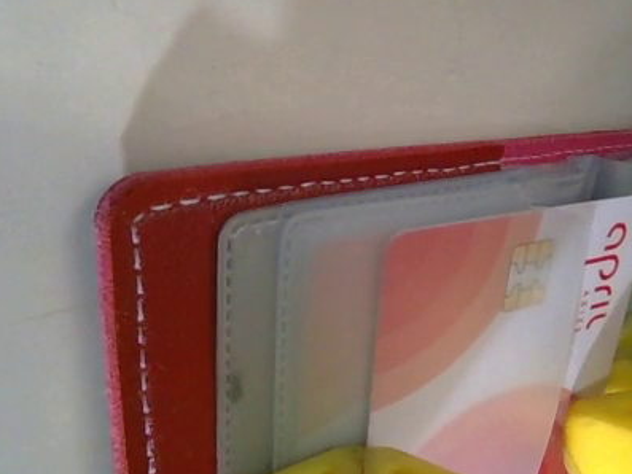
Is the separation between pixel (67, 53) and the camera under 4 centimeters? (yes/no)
no
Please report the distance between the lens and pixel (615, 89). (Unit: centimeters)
10.6 centimeters
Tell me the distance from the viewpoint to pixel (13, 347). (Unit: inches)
2.6 inches
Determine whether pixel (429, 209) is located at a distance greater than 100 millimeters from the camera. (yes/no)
no
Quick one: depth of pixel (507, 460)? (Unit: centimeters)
11.3 centimeters
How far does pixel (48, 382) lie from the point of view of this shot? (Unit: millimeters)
69 millimeters
